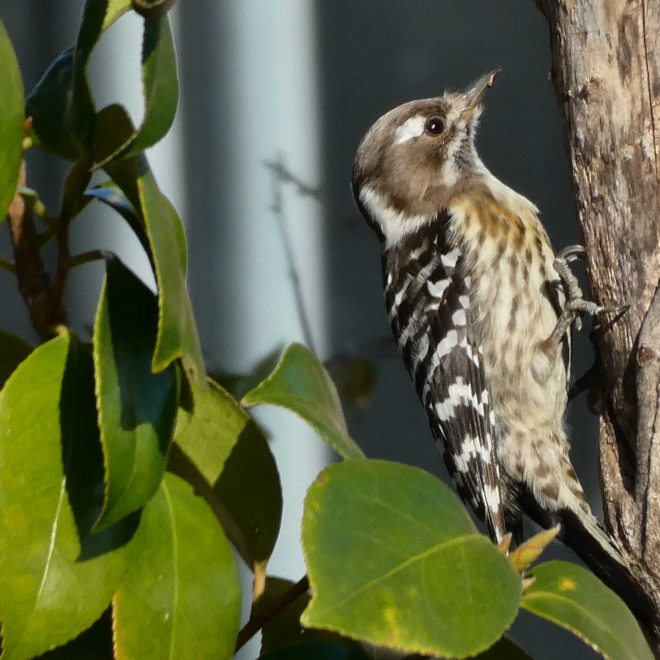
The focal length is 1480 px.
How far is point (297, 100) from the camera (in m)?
0.36
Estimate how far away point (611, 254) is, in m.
0.27
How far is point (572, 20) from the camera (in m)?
0.27
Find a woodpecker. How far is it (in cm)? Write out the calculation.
Position in the image: (482, 319)
Edge pixels: (407, 105), (633, 609)
Size in the image = sqrt((633 - 407)^2 + (609 - 105)^2) = 552 px
Physical size: about 12.5 cm
Distance from the camera = focal length * physical size / size in the image = 1480 * 12.5 / 552 = 33.5 cm
